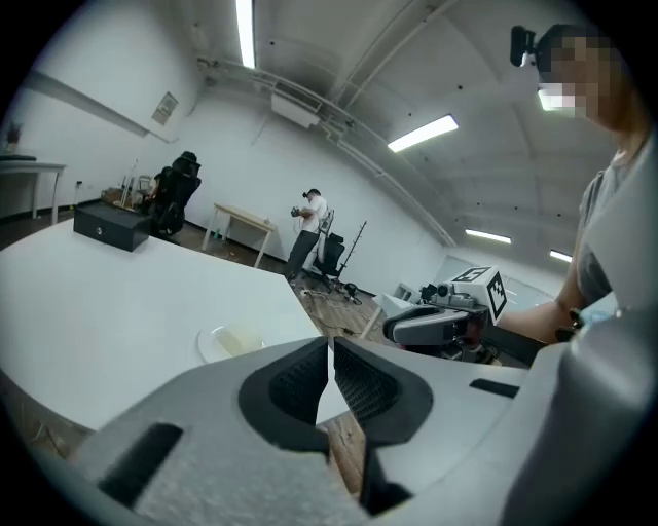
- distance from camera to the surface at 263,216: 310 cm.
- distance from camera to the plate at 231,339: 26 cm.
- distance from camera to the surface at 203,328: 24 cm.
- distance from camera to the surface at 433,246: 455 cm.
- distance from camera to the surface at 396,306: 133 cm.
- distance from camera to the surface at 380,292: 441 cm.
